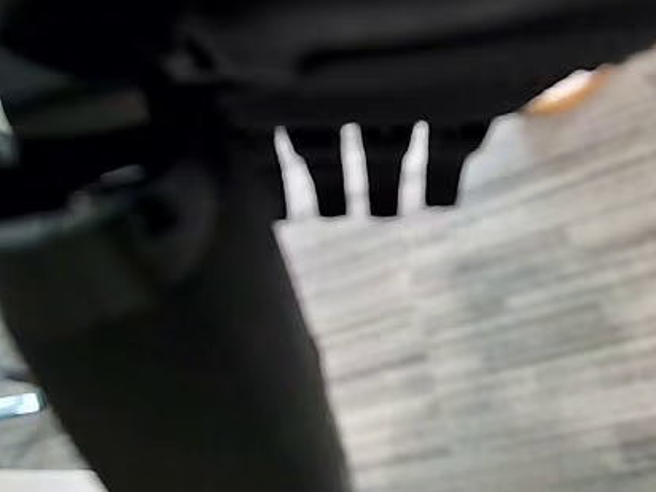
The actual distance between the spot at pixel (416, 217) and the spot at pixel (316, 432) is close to 62.5 centimetres.
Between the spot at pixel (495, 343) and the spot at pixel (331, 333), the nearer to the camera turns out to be the spot at pixel (495, 343).
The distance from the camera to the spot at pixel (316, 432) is 10.0 centimetres.
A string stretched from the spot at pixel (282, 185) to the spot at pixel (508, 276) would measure 56.2 centimetres.
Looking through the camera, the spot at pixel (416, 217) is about 70.5 centimetres away.
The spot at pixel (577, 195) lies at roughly 58.7 centimetres from the camera.
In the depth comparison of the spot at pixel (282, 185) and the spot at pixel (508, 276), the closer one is the spot at pixel (282, 185).
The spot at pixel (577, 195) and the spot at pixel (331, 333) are 38.9 centimetres apart.
